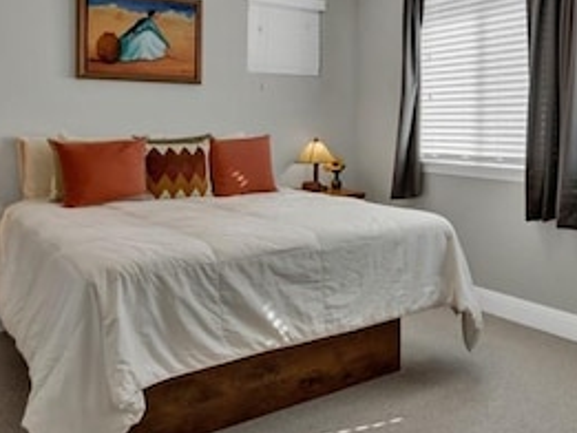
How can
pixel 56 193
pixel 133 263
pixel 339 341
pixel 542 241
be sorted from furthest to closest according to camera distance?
pixel 56 193, pixel 542 241, pixel 339 341, pixel 133 263

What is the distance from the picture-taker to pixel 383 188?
5116 mm

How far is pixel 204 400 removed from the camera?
8.87 ft

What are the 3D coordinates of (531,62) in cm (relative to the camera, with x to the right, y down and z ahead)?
(140, -89, 340)

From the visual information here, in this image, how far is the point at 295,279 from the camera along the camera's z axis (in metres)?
2.70

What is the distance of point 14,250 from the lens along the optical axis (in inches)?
137

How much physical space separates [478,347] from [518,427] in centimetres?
90

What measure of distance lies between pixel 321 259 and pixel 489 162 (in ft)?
5.86

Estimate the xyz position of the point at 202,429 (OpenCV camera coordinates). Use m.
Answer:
(-0.29, 0.80, 2.72)

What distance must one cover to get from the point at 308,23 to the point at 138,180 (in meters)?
1.92

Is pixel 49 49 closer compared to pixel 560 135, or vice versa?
pixel 560 135

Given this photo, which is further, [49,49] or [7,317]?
[49,49]

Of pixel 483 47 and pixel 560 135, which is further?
pixel 483 47

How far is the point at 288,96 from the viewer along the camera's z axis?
5053 mm

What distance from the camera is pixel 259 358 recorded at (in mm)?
2781

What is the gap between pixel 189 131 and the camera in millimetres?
4734

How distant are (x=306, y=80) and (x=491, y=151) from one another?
1.76 m

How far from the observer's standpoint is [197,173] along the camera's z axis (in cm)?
427

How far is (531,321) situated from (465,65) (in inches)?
69.1

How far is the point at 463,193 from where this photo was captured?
13.9ft

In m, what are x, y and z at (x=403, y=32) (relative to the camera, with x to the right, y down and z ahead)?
(0.86, -1.39, 4.59)

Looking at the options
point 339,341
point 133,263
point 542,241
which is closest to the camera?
point 133,263

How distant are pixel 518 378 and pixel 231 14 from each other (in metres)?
3.25
